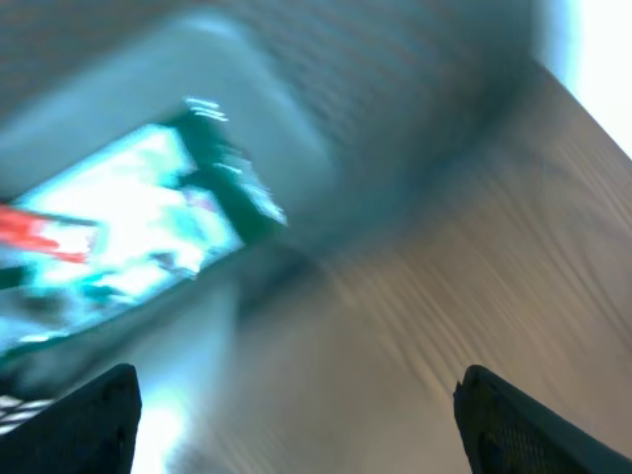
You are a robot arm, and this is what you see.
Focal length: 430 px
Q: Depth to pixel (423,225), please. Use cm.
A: 45.4
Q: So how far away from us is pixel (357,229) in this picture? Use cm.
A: 44.3
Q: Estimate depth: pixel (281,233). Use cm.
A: 41.4
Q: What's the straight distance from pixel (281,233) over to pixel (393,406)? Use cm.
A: 20.3
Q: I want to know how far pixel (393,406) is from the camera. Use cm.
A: 42.6
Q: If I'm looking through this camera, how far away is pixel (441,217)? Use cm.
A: 45.8
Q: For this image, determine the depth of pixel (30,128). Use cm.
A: 37.2
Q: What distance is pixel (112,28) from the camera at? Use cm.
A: 37.9
